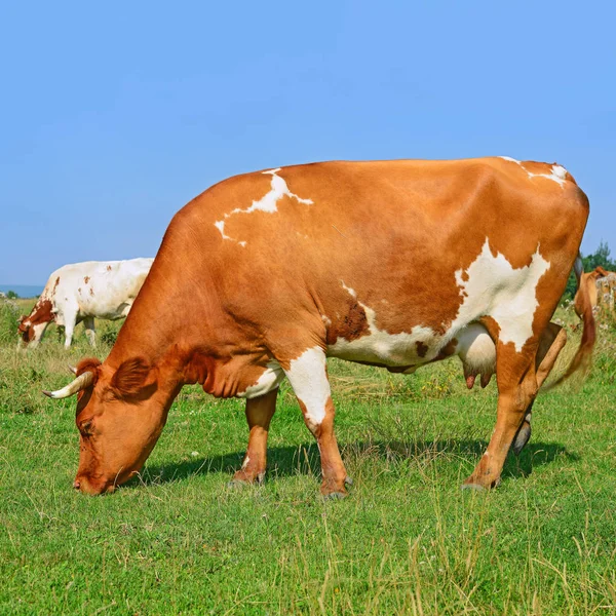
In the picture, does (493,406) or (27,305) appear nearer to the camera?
(493,406)

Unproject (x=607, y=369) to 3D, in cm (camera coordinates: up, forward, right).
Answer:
(-91, 1226, 447)

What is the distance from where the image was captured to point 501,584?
431 cm

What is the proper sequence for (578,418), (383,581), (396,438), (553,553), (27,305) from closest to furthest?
(383,581), (553,553), (396,438), (578,418), (27,305)

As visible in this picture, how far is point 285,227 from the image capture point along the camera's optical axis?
640 cm

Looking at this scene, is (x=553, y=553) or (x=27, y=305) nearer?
(x=553, y=553)

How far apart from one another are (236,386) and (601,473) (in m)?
3.17

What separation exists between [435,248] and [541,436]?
3122mm

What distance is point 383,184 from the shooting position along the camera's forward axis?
261 inches

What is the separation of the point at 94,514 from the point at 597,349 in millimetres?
9023

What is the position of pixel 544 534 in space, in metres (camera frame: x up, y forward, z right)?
(-1.43, 5.19, 1.49)

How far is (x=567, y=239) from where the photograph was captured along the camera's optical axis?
6762 millimetres

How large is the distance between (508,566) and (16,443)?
5659mm

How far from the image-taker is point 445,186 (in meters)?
6.63

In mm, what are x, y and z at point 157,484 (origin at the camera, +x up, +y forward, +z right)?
(-1401, 6535, -1196)

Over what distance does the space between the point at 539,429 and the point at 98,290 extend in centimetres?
1306

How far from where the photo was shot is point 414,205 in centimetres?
651

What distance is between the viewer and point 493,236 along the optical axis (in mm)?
6551

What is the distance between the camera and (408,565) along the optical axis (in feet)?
14.6

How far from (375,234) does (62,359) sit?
9068 millimetres

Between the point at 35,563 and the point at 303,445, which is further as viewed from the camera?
the point at 303,445

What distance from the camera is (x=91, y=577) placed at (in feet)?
15.1

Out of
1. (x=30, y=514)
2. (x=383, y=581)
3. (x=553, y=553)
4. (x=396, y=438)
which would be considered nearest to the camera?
(x=383, y=581)
